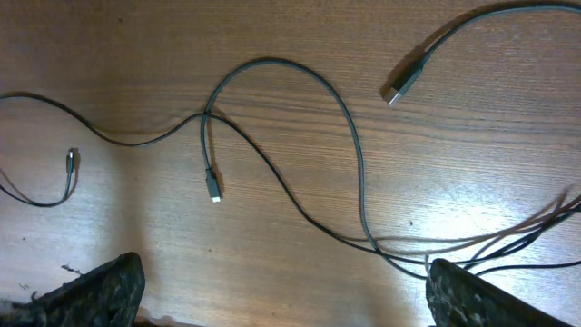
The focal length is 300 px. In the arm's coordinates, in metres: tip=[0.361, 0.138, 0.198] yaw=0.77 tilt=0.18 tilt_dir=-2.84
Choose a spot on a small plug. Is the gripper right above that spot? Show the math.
Small plug: pixel (212, 185)
Going straight down, the gripper lands at: (323, 127)
Gap right in the image ≈ -0.118 m
Gap up in the image ≈ -0.069 m
Image right, in the arm's axes = (cos(yaw), sin(yaw)) = (cos(0.77), sin(0.77)) = (0.718, 0.696)
Image up, in the arm's axes = (-sin(yaw), cos(yaw)) = (-0.696, 0.718)
Move = gap right · image right + gap up · image up = -0.118 · (0.718, 0.696) + (-0.069) · (-0.696, 0.718) = (-0.037, -0.132) m
New position = tip + move = (0.361, 0.138) + (-0.037, -0.132) = (0.324, 0.006) m
Distance to move = √((-0.037)² + (-0.132)²) = 0.137 m
Lined up (within 0.02 m)? 0.137 ≥ 0.02, so no
